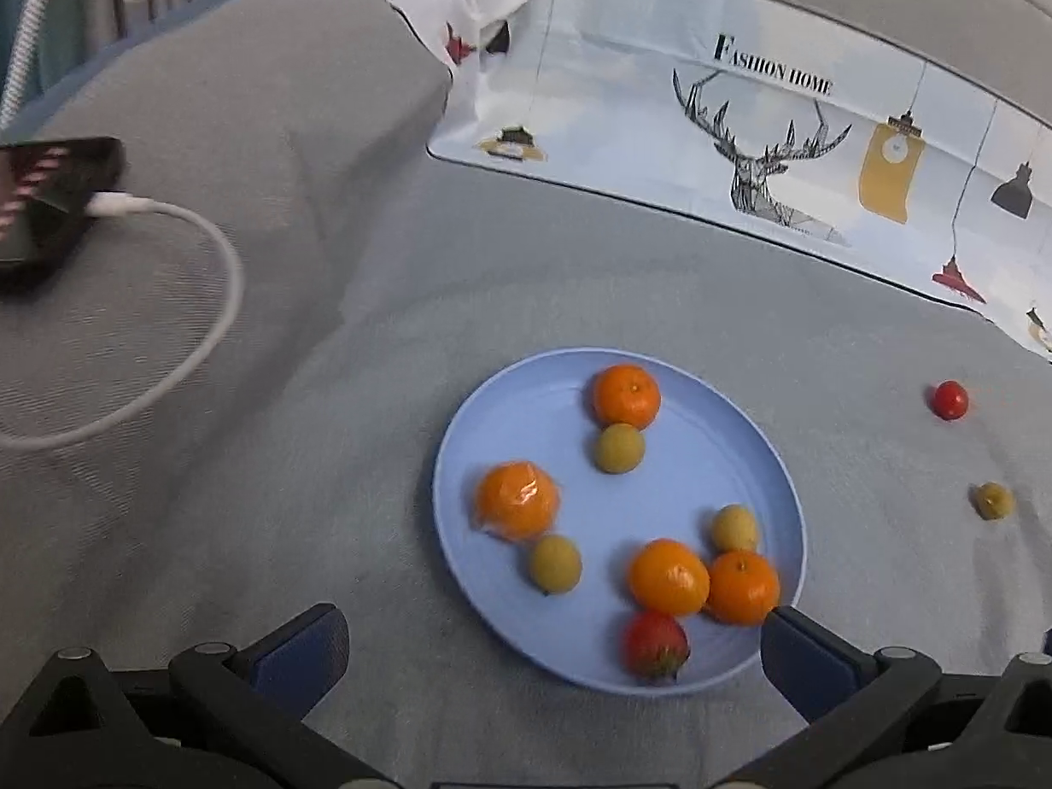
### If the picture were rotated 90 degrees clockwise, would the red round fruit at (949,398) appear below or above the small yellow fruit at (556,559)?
below

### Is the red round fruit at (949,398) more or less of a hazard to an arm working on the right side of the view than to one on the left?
more

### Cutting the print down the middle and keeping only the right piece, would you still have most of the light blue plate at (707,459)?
yes

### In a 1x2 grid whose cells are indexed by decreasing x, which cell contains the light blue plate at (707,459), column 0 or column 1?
column 0

